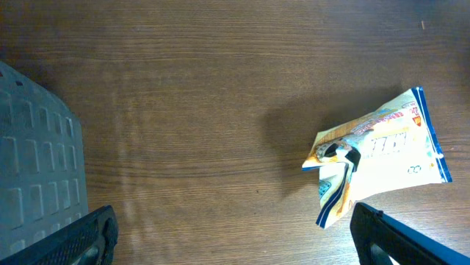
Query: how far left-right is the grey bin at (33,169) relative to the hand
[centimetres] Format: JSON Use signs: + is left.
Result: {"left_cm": 17.5}
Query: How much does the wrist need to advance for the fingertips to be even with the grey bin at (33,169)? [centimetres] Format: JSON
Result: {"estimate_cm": 9.9}
